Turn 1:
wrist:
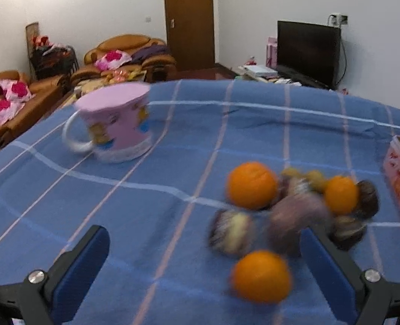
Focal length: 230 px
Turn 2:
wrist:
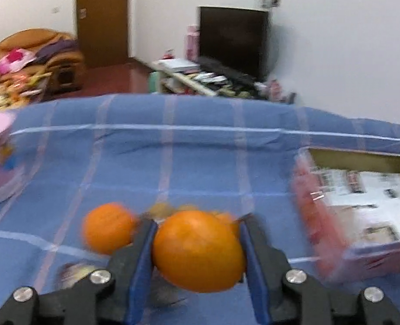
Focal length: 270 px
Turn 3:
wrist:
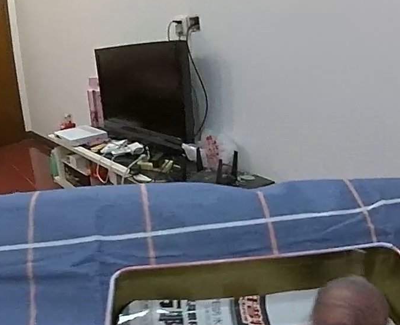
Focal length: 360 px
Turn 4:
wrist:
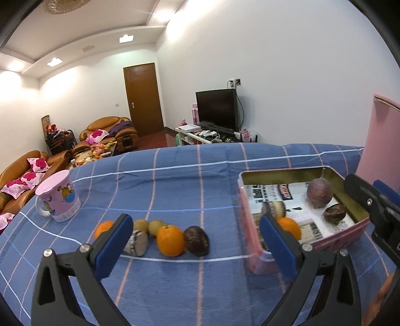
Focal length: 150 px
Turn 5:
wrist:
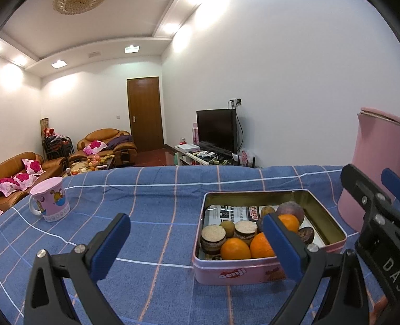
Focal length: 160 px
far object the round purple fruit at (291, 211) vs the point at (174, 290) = round purple fruit at (291, 211)
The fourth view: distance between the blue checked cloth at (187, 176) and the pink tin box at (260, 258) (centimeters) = 19.7
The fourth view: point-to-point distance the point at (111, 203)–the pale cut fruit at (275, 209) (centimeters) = 28.8
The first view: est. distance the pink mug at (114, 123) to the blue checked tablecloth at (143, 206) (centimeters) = 10.9
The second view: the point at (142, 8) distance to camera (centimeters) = 337.6
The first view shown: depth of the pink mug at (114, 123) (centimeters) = 25.9
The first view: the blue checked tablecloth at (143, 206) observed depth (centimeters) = 21.6
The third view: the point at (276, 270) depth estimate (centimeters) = 22.5
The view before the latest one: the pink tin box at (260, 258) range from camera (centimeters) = 11.5
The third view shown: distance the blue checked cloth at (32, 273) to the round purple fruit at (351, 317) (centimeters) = 21.2
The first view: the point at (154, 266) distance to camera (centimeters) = 16.1
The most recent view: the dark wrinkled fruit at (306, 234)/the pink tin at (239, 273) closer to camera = pink tin
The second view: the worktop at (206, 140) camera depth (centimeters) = 32.5
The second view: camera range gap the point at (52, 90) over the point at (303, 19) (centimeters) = 148.2
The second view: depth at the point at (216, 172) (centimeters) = 31.1
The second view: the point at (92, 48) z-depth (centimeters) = 371.9
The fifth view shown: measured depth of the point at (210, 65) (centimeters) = 188.1
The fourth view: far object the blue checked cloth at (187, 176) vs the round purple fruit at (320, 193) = blue checked cloth
